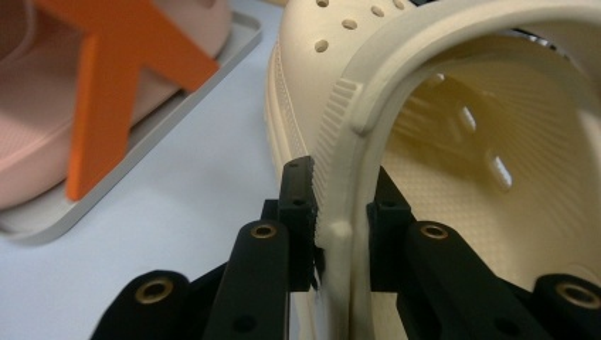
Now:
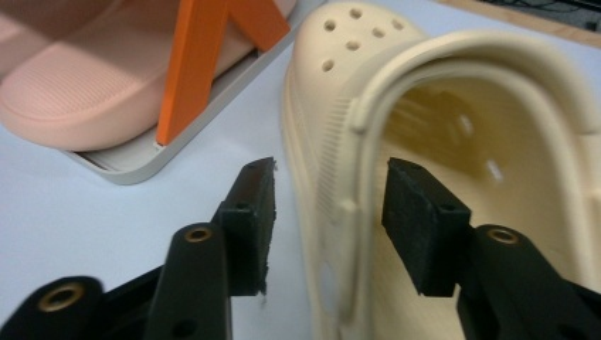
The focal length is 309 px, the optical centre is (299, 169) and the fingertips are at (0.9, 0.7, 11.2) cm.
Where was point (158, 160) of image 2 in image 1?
[69, 217]
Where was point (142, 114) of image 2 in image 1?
[48, 169]
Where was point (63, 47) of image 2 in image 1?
out of view
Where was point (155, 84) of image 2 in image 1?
[62, 137]
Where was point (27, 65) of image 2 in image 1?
out of view
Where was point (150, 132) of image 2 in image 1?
[58, 188]
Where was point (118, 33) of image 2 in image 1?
[23, 79]
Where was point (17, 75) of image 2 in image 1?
out of view
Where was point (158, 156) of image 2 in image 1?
[69, 212]
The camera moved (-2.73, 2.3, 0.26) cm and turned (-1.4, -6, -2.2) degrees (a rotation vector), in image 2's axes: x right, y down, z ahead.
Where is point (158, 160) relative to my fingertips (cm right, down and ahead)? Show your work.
Same point in image 1: (69, 217)
Lens distortion: small
Without the rotation = (69, 217) rotated by (1.4, 6, 2.2) degrees = (115, 199)
Parallax in x = 115 - 158 = -43 px
Pixels from centre = 115 - 299 = -184 px
Depth = (focal length * move right - pixels from centre * move ahead) / parallax = (309 * (-2.73) - (-184) * 0.26) / (-43) = (-843.57 - (-47.84)) / (-43) = -795.73 / (-43) = 18.5 cm
Right of the camera = (x - centre x) * depth / focal length = (158 - 299) * 18.5 / 309 = -8.4 cm
Down from the camera = (y - centre y) * depth / focal length = (160 - 169) * 18.5 / 309 = -0.5 cm
Offset = (right, down, depth) - fingertips = (-8.4, -0.5, 18.5) - (0.9, 0.7, 11.2) = (-9.3, -1.2, 7.3) cm
Between the fingers? no
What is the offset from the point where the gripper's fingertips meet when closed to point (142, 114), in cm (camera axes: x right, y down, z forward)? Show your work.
Same point in image 1: (48, 169)
Lens distortion: small
Without the rotation = (48, 169) rotated by (1.4, 6, 2.2) degrees = (98, 153)
Parallax in x = 98 - 142 = -44 px
Pixels from centre = 98 - 299 = -201 px
Depth = (focal length * move right - pixels from centre * move ahead) / parallax = (309 * (-2.73) - (-201) * 0.26) / (-44) = (-843.57 - (-52.26)) / (-44) = -791.31 / (-44) = 18.0 cm
Right of the camera = (x - centre x) * depth / focal length = (142 - 299) * 18.0 / 309 = -9.1 cm
Down from the camera = (y - centre y) * depth / focal length = (114 - 169) * 18.0 / 309 = -3.2 cm
Offset = (right, down, depth) - fingertips = (-9.1, -3.2, 18.0) - (0.9, 0.7, 11.2) = (-10.0, -3.9, 6.8) cm
Between the fingers? no
